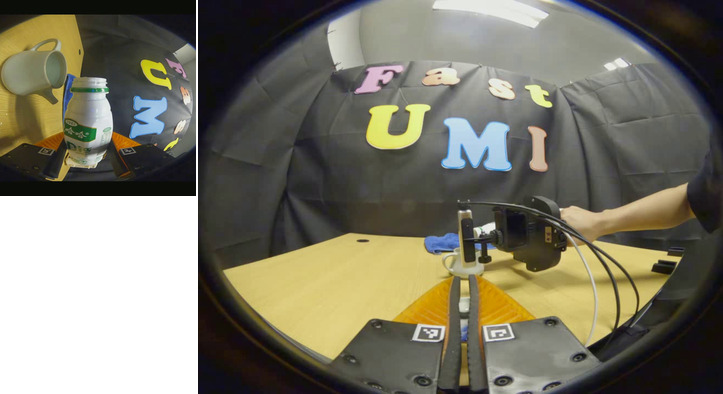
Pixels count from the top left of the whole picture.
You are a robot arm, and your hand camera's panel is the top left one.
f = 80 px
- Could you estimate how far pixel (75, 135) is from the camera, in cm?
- It's 7.9 cm away.
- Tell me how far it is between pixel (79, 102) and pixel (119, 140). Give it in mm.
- ~87 mm
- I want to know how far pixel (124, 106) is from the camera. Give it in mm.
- About 525 mm.
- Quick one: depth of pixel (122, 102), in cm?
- Roughly 52.7 cm.
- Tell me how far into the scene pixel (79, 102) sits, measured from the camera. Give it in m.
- Pixel (79, 102) sits about 0.083 m away.
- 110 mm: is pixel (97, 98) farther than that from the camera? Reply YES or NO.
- NO
